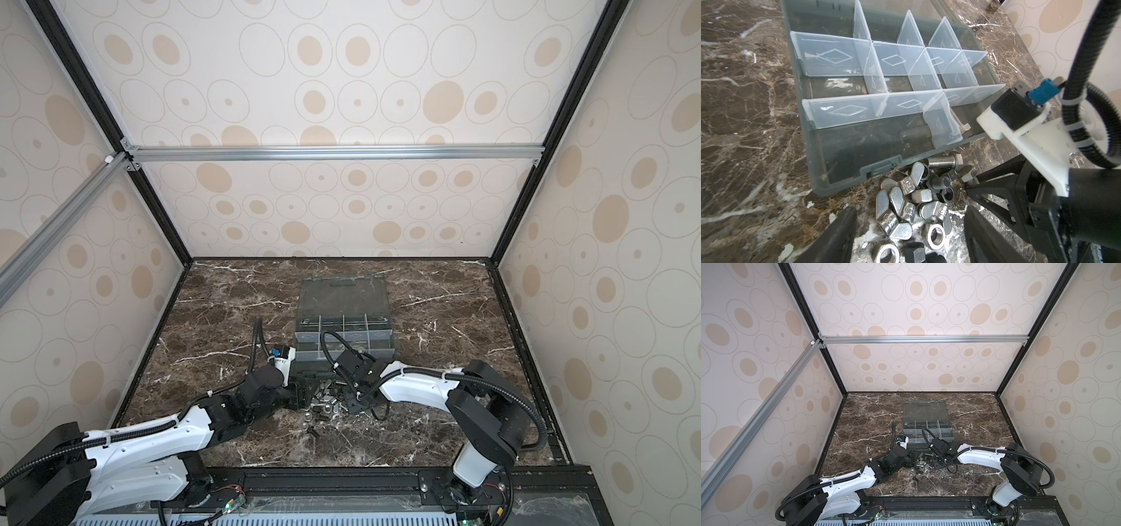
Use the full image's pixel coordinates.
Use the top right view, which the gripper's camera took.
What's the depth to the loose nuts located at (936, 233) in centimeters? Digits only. 17.7
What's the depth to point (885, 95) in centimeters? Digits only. 14.7
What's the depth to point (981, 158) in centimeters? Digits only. 25.2
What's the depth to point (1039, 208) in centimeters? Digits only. 11.7
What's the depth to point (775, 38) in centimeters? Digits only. 18.0
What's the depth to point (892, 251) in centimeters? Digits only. 14.7
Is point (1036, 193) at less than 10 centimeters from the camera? no
